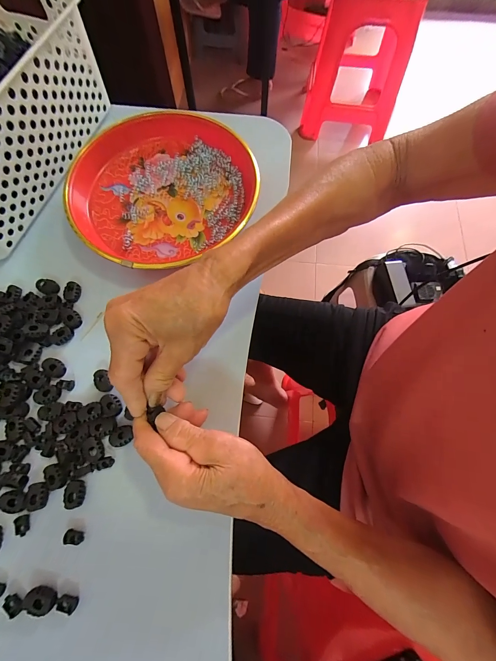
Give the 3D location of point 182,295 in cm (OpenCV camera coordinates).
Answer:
(-4.5, -2.4, 19.4)

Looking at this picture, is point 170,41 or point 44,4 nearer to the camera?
point 44,4

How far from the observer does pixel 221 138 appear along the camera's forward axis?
0.362 meters

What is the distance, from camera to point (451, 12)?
1.542 m

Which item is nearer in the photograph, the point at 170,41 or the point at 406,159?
the point at 406,159

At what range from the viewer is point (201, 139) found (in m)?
0.369

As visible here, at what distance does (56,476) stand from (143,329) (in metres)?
0.170

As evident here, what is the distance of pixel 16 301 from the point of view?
305 mm

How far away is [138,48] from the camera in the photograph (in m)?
1.350

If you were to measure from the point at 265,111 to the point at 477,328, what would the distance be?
1.809 meters

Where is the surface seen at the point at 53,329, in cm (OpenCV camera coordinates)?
(-20.2, -0.1, 29.9)

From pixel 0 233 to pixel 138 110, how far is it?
0.253 metres

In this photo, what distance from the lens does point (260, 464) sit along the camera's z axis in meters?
0.222

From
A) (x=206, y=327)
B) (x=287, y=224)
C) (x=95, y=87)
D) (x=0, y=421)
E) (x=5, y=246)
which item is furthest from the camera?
(x=95, y=87)

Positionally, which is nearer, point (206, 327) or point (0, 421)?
point (206, 327)

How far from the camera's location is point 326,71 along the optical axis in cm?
113.3

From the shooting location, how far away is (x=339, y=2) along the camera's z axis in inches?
37.76

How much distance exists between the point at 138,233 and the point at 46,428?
22.4 centimetres

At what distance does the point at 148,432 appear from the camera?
22.3 centimetres

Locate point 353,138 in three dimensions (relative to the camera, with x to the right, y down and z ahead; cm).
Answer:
(50.4, -91.9, 137.7)

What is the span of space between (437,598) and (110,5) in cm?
198.4

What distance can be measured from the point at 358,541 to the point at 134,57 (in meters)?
1.987

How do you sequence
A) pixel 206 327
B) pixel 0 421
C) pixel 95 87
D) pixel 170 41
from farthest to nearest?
pixel 170 41 → pixel 95 87 → pixel 0 421 → pixel 206 327
